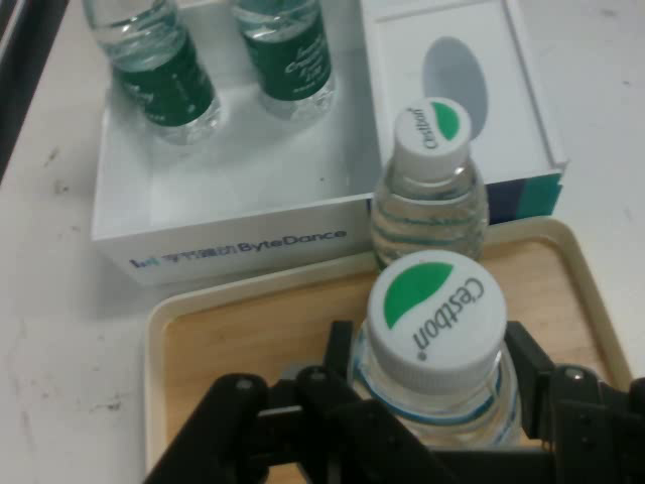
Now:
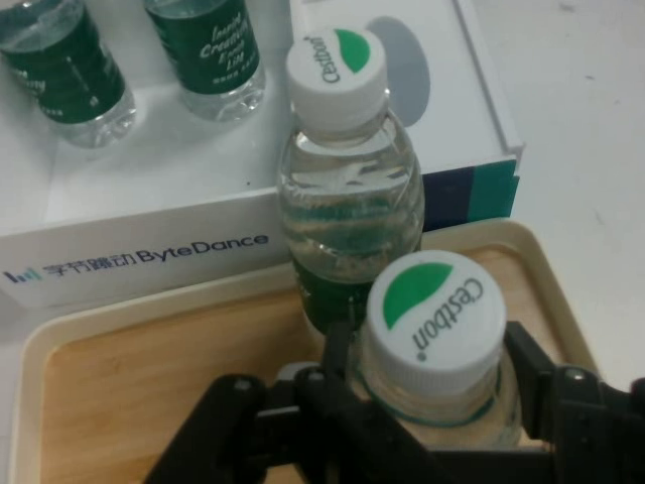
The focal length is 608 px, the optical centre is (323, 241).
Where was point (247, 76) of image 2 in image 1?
[321, 84]
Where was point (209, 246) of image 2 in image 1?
[297, 239]
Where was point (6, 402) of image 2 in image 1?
[133, 364]
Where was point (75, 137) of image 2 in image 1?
[168, 134]
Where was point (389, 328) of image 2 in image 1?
moved
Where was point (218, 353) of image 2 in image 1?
[304, 326]
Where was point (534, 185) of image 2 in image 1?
[574, 184]
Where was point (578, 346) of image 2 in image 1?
[608, 327]
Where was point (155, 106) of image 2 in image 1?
[236, 106]
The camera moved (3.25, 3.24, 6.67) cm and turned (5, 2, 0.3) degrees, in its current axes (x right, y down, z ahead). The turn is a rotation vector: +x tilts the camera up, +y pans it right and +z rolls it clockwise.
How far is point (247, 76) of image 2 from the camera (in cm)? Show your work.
Match in image 1: (321, 84)
Lens distortion: small
Corrected for the turn = (321, 84) rotated by (-5, -2, -0.3) degrees = (299, 139)
Disparity in y = 139 - 76 = 63 px
Pixels from centre = 139 - 241 = -102 px
Depth = (focal length · move down - pixels from centre · move ahead) / disparity = (608 · 3.24 - (-102) · 6.67) / 63 = (1969.92 - (-680.34)) / 63 = 2650.26 / 63 = 42.1 cm
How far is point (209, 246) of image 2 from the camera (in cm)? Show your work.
Match in image 1: (297, 239)
Lens distortion: small
Corrected for the turn = (297, 239) rotated by (-5, -2, -0.3) degrees = (276, 292)
Disparity in x = 276 - 209 = 67 px
Pixels from centre = 276 - 323 = -47 px
Depth = (focal length · move right - pixels from centre · move ahead) / disparity = (608 · 3.25 - (-47) · 6.67) / 67 = (1976 - (-313.49)) / 67 = 2289.49 / 67 = 34.2 cm
